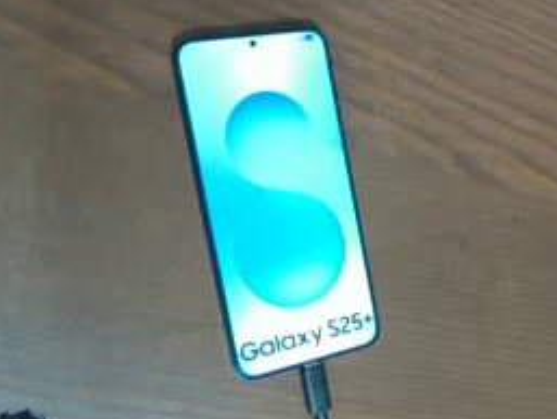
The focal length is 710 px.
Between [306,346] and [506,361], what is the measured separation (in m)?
0.124

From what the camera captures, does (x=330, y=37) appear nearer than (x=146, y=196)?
No

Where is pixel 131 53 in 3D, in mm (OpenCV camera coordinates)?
(-64, -69, 321)

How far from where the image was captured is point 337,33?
1.165 feet

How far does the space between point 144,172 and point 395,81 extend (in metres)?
0.138

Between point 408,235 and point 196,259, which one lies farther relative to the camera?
point 408,235

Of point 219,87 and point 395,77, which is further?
point 395,77

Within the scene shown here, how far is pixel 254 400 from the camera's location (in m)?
0.331

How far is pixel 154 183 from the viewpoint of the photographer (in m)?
0.321

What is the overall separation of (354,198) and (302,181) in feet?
0.100

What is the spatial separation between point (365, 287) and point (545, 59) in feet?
0.581

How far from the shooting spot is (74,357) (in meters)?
0.306

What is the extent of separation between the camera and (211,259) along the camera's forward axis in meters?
0.327

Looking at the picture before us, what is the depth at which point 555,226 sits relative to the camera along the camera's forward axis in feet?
1.302

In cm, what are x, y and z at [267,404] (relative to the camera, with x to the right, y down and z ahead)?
(-0.5, 9.3, 33.3)

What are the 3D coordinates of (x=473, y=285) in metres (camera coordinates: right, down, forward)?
(0.107, 0.041, 0.376)

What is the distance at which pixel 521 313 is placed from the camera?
38.5cm

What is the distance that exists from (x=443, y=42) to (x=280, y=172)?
0.401ft

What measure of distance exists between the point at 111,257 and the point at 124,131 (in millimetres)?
55

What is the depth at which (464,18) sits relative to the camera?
38.2 cm

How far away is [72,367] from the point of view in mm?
305

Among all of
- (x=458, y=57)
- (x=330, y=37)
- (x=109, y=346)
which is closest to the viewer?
(x=109, y=346)

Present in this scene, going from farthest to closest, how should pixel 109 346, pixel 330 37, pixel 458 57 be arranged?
1. pixel 458 57
2. pixel 330 37
3. pixel 109 346
